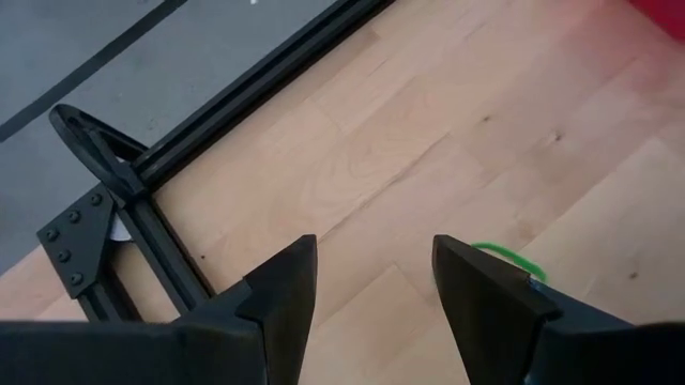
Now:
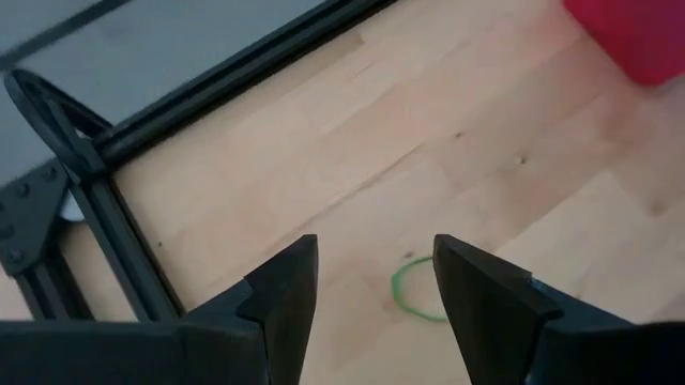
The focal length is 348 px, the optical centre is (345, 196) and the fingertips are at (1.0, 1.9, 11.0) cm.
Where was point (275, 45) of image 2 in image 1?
[292, 51]
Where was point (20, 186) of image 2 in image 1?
[72, 213]
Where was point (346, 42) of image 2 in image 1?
[360, 39]
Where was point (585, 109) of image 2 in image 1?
[622, 75]
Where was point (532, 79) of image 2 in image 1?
[558, 51]
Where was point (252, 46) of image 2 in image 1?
[269, 55]
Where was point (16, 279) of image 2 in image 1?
[78, 300]
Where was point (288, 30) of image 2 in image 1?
[303, 35]
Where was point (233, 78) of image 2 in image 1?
[256, 88]
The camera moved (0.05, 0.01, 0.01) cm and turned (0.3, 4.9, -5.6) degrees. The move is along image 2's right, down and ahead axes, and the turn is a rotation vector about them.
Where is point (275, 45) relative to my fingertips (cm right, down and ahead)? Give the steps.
Match in image 1: (292, 51)
Lens distortion: small
With the camera's turn undone = (292, 51) rotated by (-0.3, -4.9, 5.6) degrees = (276, 45)
Disparity in x = 276 − 275 = 1 px, too small to triangulate
Depth ≈ 26.5 cm
Right of the camera = (x − centre x) × depth ÷ focal length = (275 − 345) × 26.5 ÷ 348 = -5.3 cm
Down from the camera = (y − centre y) × depth ÷ focal length = (45 − 196) × 26.5 ÷ 348 = -11.5 cm
Offset = (right, down, depth) − fingertips = (-5.3, -11.5, 26.5) − (1.0, 1.9, 11.0) = (-6.3, -13.4, 15.5) cm
Between the fingers? no
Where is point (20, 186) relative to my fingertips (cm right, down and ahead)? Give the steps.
Match in image 1: (72, 213)
Lens distortion: small
With the camera's turn undone = (72, 213) rotated by (-0.3, -4.9, 5.6) degrees = (20, 186)
Disparity in x = 20 − 20 = 0 px, too small to triangulate
Depth ≈ 23.3 cm
Right of the camera ≈ -22.0 cm
Down from the camera ≈ -0.7 cm
Offset = (right, down, depth) − fingertips = (-22.0, -0.7, 23.3) − (1.0, 1.9, 11.0) = (-23.0, -2.6, 12.3) cm
Between the fingers? no
